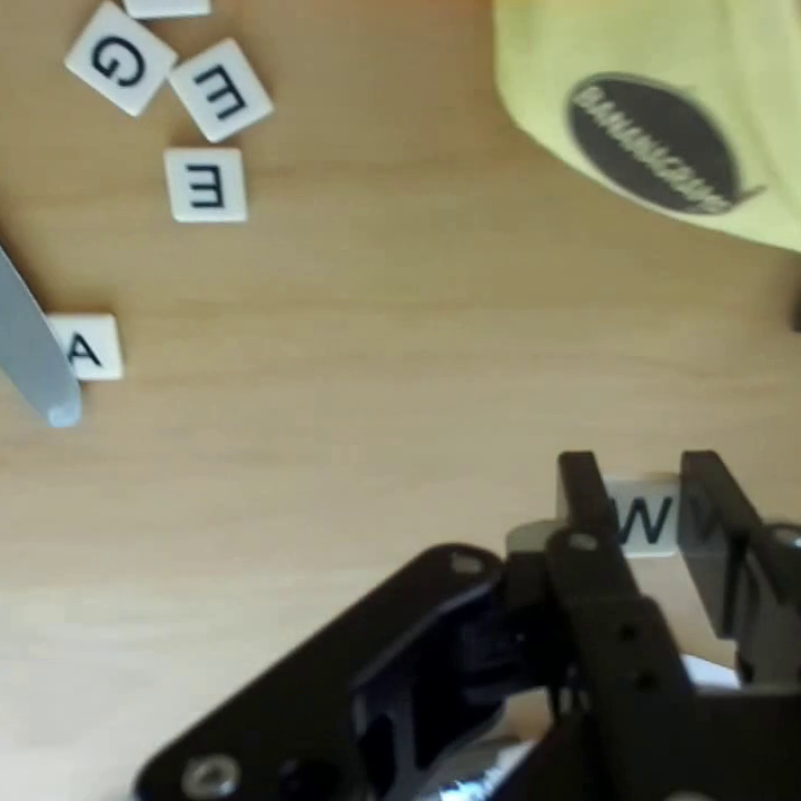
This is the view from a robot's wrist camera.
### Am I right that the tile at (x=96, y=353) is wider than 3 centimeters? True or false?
False.

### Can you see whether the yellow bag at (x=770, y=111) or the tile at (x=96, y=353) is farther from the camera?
The tile.

